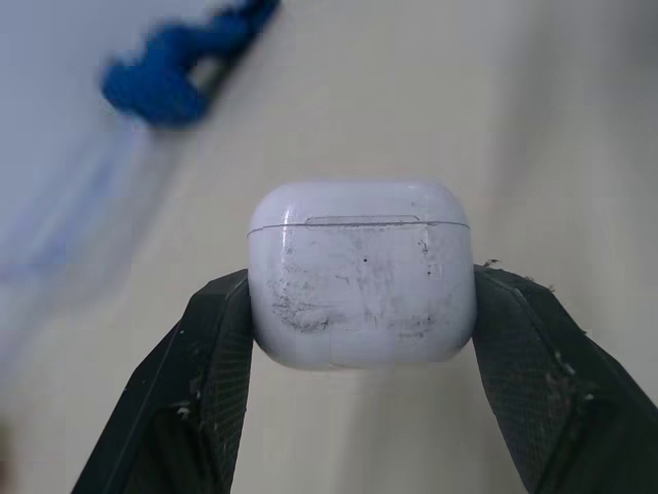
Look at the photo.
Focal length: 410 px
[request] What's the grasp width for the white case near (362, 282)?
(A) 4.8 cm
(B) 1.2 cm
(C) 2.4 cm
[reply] (A) 4.8 cm
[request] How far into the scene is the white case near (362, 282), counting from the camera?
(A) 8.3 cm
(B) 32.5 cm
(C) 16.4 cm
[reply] (A) 8.3 cm
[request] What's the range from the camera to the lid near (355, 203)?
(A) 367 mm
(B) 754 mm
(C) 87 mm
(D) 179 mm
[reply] (C) 87 mm
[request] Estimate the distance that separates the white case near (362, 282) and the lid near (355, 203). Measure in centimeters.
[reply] 1.7 cm
